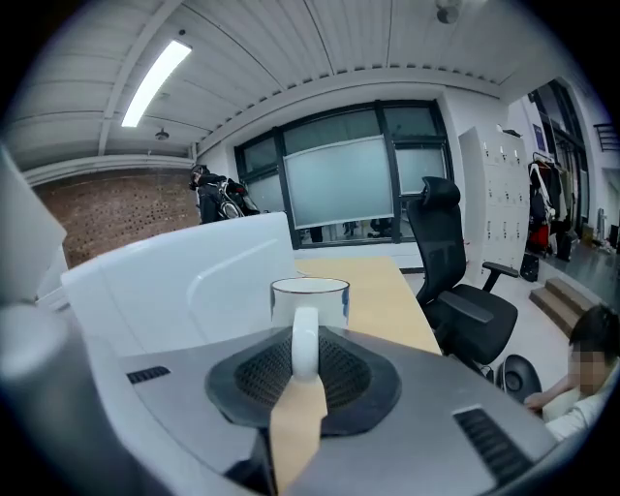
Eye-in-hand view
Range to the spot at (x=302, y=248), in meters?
2.751

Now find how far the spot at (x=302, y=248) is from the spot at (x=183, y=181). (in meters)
2.937

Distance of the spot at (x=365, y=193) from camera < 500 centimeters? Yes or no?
yes

